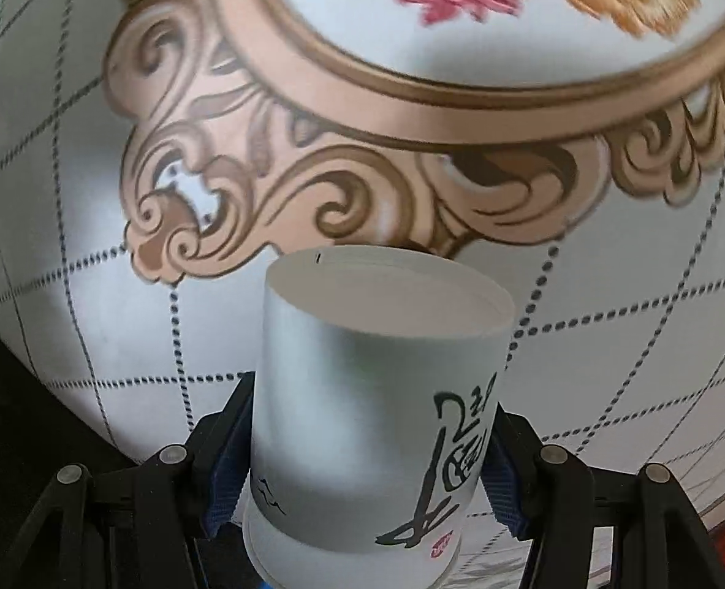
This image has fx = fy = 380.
Input: Checking: how far is the cup near [364, 418] from my camera right now?
[a] 6.4cm
[b] 3.4cm
[c] 1.8cm
Output: a
Input: How far back is the spot at [279, 572] relative to the spot at [141, 479], as seen by the camera?
[a] 1.4cm
[b] 2.4cm
[c] 0.8cm
Output: b
Input: What's the distance to the spot at [73, 72] from the camera position?
[a] 1.8cm
[b] 3.9cm
[c] 8.5cm
[d] 18.3cm
Output: c
